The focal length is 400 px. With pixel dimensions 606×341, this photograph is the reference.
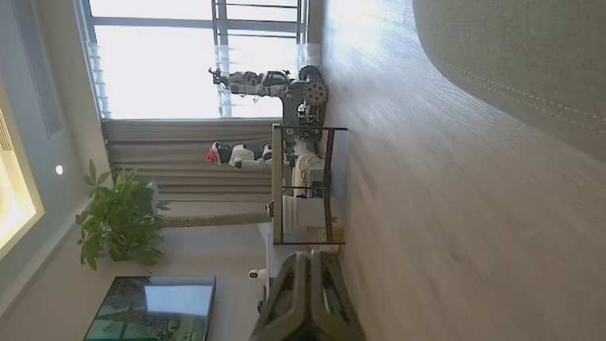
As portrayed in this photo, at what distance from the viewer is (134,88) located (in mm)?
4075

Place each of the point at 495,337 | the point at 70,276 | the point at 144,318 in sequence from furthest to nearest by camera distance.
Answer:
the point at 70,276 → the point at 144,318 → the point at 495,337

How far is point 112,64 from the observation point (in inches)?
159.08

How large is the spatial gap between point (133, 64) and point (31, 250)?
1.954 m

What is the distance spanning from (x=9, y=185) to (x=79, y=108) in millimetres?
1041

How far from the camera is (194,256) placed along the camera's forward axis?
320.1 centimetres

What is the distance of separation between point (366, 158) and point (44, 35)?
3542mm

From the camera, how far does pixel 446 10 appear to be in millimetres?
399

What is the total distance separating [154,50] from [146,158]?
1060mm

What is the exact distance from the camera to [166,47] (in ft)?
13.100

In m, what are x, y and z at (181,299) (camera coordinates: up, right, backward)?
(-0.887, -0.833, -2.690)

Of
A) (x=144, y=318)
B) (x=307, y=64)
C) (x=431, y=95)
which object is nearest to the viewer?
(x=431, y=95)

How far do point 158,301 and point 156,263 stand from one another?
1.724 ft

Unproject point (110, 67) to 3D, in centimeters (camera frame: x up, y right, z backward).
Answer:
(101.5, -189.9, -404.4)

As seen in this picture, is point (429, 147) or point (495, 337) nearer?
point (495, 337)

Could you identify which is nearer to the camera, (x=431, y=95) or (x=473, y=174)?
(x=473, y=174)

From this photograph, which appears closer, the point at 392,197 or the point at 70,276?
the point at 392,197

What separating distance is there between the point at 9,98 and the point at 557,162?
404.2cm

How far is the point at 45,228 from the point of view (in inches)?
142.52

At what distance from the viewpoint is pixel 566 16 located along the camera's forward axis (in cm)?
24.9

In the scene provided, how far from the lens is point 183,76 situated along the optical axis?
13.241 ft

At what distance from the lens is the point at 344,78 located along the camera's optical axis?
2558 mm

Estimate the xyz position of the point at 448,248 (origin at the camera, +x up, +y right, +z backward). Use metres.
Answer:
(-0.214, 0.394, -1.074)
